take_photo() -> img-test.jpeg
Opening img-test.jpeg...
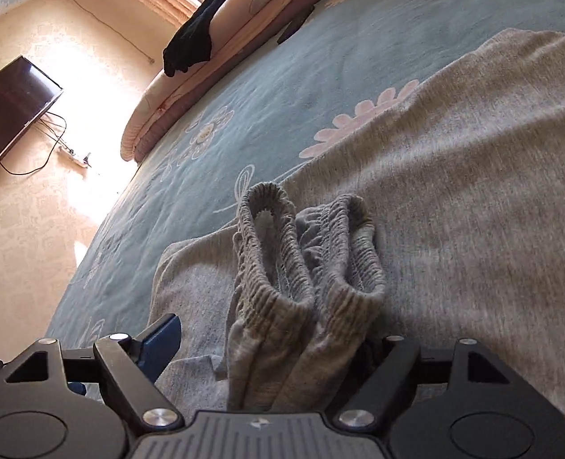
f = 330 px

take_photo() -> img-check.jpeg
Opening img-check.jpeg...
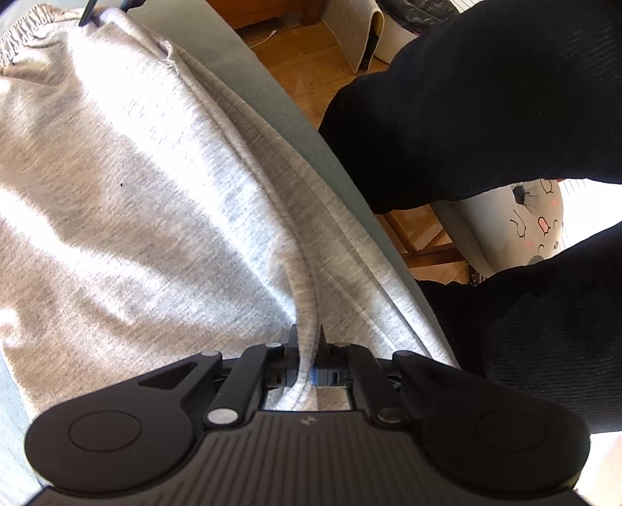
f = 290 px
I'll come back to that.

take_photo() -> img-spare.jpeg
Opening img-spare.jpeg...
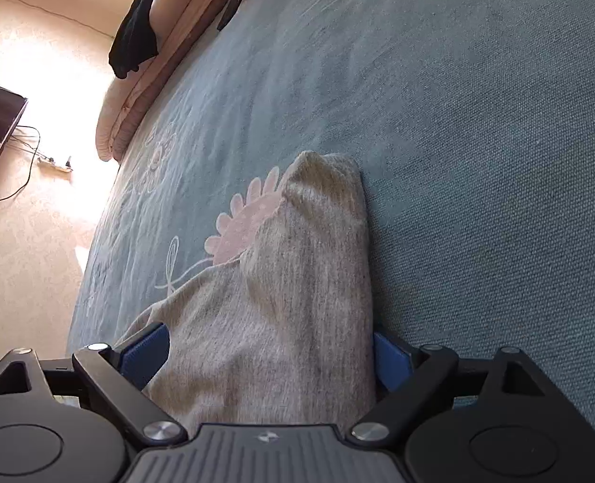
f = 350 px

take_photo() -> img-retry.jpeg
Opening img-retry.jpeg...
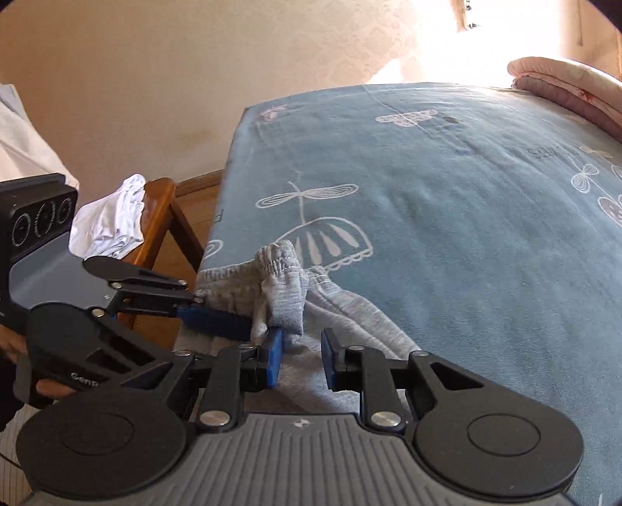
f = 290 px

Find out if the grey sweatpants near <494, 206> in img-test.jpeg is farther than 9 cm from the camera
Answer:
yes
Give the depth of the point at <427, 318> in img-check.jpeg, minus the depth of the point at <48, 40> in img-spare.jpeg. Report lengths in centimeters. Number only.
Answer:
-148.7
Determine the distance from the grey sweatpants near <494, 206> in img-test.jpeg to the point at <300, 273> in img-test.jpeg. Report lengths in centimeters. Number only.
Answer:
9.4
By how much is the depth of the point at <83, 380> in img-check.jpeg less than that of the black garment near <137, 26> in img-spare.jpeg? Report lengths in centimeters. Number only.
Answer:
66.7
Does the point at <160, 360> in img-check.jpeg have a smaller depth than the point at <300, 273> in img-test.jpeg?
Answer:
no
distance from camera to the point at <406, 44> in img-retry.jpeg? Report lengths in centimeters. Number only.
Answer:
101.2
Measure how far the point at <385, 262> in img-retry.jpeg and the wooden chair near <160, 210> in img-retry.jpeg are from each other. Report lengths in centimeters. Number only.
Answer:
43.3
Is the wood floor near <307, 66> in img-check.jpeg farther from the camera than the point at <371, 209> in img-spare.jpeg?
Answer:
yes
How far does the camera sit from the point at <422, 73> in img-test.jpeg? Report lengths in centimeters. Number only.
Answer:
24.5
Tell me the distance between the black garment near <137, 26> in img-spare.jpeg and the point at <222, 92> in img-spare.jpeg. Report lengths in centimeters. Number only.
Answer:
64.2
